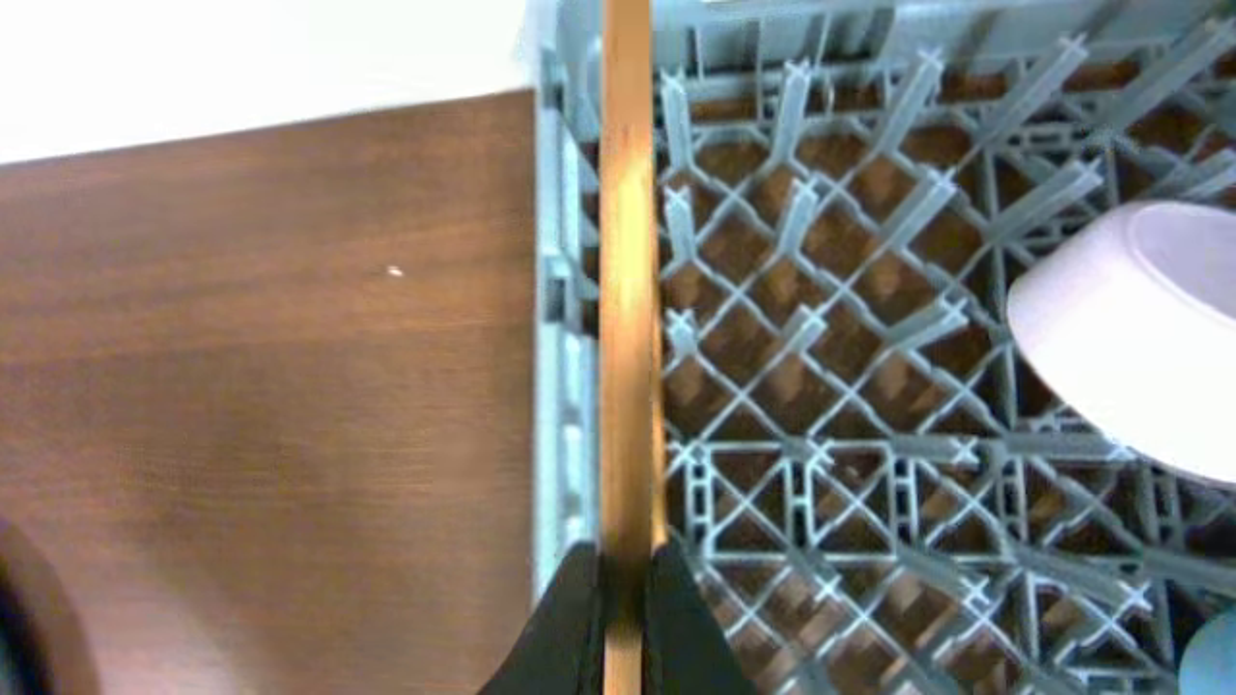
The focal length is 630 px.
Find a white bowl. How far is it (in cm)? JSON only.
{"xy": [1140, 329], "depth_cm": 22.1}
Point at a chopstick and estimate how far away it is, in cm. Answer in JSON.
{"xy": [624, 292], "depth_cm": 8.7}
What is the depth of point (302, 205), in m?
0.41
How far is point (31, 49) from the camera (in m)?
0.33
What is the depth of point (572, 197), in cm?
29.0
